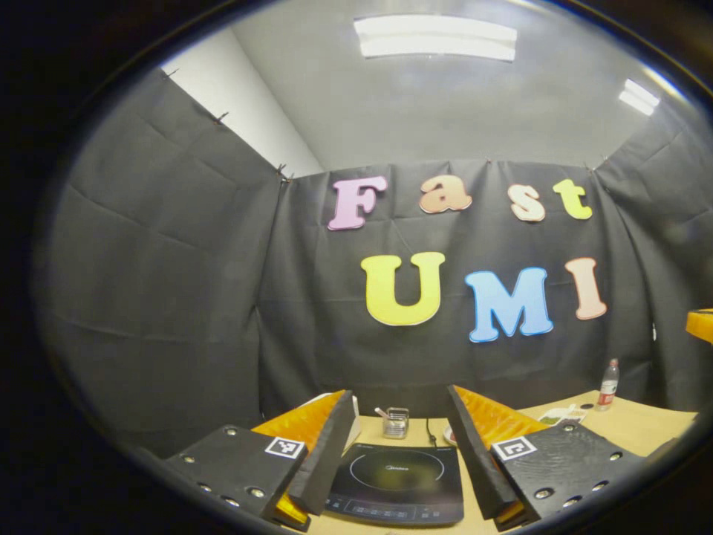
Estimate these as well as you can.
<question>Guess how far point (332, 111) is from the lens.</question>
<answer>2.055 meters</answer>
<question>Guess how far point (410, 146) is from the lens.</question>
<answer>2.374 meters</answer>
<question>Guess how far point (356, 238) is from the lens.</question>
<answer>1.145 meters</answer>
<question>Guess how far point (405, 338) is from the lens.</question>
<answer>0.917 meters</answer>
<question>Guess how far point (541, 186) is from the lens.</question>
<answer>0.961 meters</answer>
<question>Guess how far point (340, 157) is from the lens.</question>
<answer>2.735 meters</answer>
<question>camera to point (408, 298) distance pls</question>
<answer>0.968 meters</answer>
